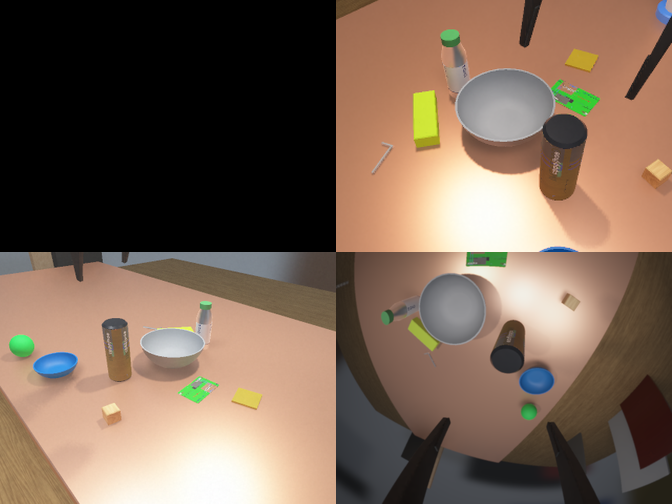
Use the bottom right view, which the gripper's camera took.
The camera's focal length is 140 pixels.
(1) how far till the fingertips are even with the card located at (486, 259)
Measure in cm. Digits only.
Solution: 17.7
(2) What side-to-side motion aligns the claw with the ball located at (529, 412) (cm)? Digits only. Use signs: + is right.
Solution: 8.4
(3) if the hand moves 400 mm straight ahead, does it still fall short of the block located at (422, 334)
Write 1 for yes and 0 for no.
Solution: 0
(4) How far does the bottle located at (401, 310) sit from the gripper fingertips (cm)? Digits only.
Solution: 28.7
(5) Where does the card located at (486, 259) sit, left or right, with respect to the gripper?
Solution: left
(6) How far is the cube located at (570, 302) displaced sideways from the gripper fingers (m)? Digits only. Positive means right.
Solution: 0.135
